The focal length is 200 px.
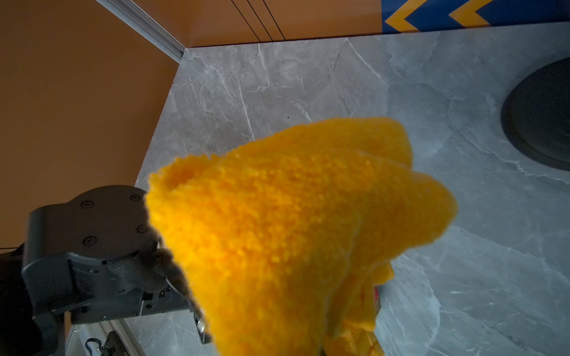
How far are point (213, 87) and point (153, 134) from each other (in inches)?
10.31

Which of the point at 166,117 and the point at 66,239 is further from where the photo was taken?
the point at 166,117

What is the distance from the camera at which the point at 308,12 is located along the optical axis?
367 mm

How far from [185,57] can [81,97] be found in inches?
11.37

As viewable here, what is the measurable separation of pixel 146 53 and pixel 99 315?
672 mm

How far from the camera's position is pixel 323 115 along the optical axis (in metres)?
0.35

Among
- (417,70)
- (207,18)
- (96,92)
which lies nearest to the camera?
(417,70)

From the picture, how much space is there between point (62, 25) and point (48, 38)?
4.1cm

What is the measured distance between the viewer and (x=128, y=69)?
577 millimetres

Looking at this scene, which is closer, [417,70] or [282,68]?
[417,70]

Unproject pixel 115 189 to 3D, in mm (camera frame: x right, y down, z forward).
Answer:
(-131, 12, 159)

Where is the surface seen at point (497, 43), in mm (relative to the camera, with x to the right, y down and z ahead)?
(277, -154, 253)

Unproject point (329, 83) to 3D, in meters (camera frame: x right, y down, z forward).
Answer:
(0.090, -0.151, 0.358)

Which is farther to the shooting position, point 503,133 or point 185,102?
point 185,102

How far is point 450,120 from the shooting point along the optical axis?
0.855ft

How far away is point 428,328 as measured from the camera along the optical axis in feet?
0.75

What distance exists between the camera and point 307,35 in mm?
415

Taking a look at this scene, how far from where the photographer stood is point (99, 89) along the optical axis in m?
0.54

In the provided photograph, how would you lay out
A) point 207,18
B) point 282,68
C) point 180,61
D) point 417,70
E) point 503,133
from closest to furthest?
point 503,133, point 417,70, point 282,68, point 207,18, point 180,61

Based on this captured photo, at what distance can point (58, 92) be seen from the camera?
1.574 feet

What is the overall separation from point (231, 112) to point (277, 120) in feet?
0.44

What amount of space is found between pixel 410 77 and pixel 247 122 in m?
0.30

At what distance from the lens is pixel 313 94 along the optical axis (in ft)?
1.21
